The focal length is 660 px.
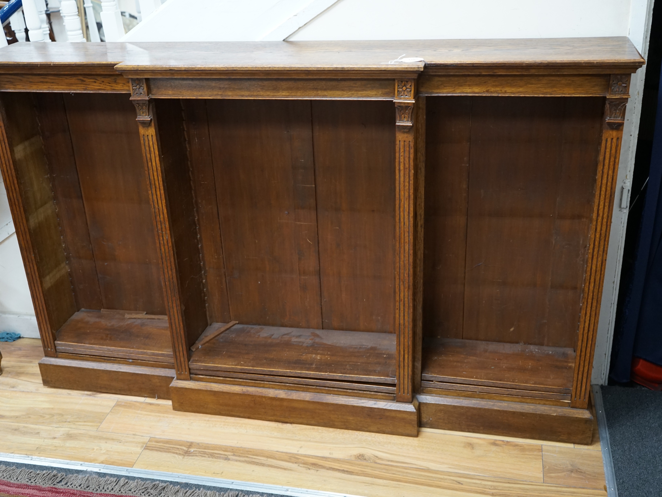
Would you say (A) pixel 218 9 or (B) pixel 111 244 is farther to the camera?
(B) pixel 111 244

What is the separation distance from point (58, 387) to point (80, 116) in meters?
1.13

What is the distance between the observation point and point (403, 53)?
2.03 meters

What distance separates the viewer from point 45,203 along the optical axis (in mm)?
2666

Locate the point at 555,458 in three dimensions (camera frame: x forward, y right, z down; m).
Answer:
(2.29, 0.77, 0.72)

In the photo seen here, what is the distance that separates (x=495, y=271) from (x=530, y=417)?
529 mm

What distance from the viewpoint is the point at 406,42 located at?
2.20 m

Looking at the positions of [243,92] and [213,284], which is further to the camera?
[213,284]

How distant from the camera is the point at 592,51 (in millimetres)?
1911

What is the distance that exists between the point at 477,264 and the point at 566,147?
1.72 ft

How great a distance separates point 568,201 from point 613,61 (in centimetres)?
60

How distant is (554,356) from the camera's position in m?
2.47

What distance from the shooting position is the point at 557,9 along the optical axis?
2.10 metres

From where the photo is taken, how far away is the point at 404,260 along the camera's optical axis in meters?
2.18

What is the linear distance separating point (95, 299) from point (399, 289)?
144 cm

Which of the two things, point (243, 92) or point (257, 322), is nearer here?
point (243, 92)

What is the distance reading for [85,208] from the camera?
107 inches

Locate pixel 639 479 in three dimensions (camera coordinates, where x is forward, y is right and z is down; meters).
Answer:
(2.19, 1.01, 0.76)

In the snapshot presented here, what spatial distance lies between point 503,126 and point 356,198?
58 centimetres

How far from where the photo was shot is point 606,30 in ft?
6.90

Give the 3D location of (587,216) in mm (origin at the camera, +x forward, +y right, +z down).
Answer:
(2279, 879, -111)
